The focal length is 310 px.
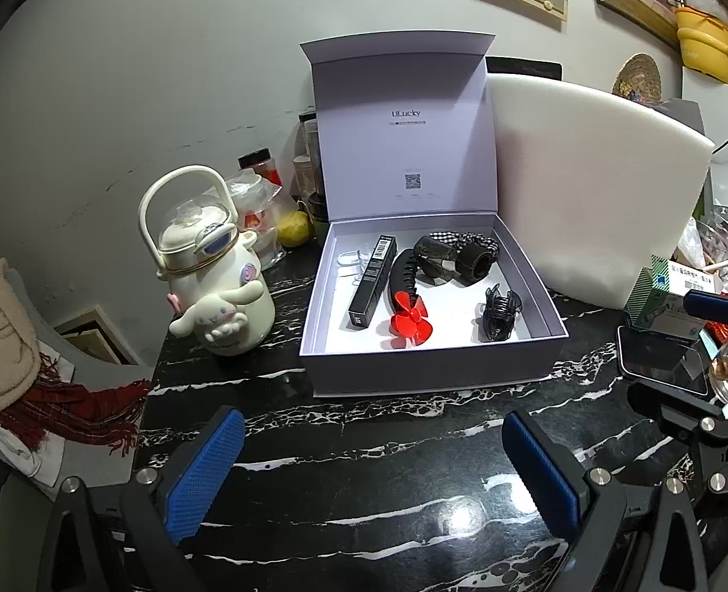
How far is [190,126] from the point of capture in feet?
1.532

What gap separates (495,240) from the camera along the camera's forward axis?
1.279ft

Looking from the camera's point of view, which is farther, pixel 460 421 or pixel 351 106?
pixel 351 106

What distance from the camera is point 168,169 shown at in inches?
19.84

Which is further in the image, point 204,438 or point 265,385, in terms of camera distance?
point 265,385

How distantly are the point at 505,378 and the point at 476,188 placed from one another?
0.808 ft

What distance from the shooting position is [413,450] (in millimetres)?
224

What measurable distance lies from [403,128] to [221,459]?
385 mm

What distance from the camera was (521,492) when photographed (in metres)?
0.180

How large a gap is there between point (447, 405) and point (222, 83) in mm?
614

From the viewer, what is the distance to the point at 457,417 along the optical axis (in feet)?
0.788

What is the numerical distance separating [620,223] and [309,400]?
0.375m

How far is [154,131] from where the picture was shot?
44.8cm

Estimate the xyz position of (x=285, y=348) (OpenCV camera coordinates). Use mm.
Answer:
(-85, 55, 327)

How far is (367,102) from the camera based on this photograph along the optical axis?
0.340 metres

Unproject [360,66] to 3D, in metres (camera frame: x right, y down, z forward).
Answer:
(-0.006, -0.294, 0.320)

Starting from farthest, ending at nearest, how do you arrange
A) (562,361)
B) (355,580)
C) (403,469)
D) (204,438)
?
(562,361), (403,469), (355,580), (204,438)

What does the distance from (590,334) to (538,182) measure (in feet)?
0.597

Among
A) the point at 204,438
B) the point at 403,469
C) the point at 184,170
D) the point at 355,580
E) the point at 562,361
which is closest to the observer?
the point at 204,438

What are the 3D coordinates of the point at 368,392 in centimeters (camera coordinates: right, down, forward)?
(0.3, 8.6, 26.8)

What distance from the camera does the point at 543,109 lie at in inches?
9.81

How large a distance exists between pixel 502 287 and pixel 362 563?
0.321m
